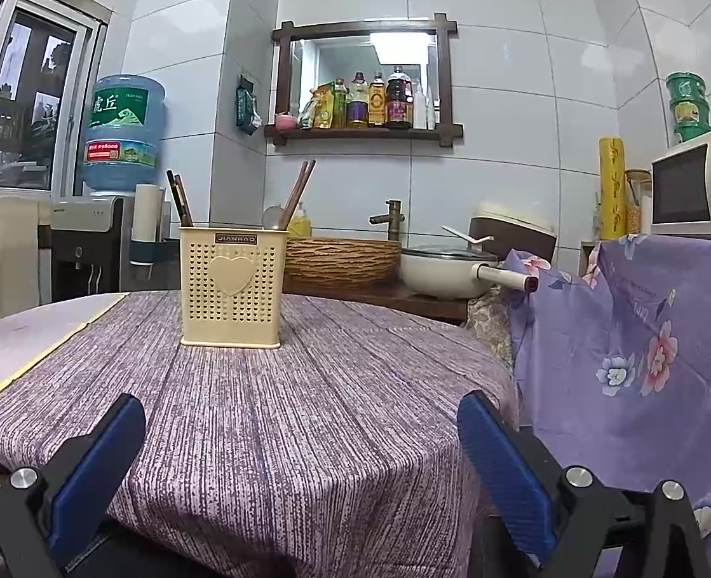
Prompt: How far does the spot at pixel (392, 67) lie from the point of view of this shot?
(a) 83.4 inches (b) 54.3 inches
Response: (b) 54.3 inches

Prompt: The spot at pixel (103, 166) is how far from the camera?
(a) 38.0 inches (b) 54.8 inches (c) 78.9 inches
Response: (a) 38.0 inches

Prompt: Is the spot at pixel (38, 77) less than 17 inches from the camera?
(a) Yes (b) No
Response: (b) No

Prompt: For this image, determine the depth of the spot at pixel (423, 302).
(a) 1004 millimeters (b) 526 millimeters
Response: (a) 1004 millimeters

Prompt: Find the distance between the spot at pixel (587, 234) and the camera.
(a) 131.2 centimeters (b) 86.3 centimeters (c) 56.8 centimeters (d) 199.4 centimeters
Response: (a) 131.2 centimeters

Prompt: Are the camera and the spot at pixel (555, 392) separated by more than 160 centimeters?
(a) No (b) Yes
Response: (a) No

